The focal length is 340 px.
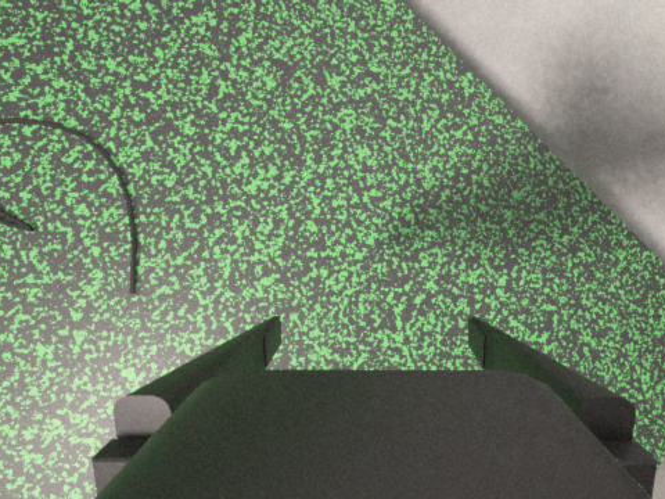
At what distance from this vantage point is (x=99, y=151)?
0.828 ft

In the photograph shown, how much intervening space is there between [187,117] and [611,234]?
1.164ft

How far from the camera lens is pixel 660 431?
0.256 m

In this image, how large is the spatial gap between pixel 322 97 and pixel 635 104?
0.290 meters

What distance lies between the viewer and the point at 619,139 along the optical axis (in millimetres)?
321

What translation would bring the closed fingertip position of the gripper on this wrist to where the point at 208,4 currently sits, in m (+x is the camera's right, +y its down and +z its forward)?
(-0.108, -0.215, 0.125)

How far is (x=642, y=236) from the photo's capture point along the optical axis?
1.281 feet

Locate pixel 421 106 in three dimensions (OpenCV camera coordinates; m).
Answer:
(0.074, -0.116, 0.271)

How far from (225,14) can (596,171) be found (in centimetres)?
41.5

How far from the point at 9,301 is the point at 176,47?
0.660ft

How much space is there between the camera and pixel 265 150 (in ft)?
0.855

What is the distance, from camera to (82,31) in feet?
0.858

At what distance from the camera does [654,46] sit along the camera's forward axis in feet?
0.800

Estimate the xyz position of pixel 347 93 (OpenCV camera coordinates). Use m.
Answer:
(0.014, -0.121, 0.268)

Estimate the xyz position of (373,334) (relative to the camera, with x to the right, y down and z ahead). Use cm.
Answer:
(3.2, 6.4, 25.2)

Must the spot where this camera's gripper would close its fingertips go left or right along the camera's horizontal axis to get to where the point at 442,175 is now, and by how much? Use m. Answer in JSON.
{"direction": "right", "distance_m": 0.071}

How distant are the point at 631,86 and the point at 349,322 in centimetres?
32.7

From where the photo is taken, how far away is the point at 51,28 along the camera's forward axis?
26.1 cm

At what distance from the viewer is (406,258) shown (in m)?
0.259

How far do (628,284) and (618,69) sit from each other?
192 millimetres
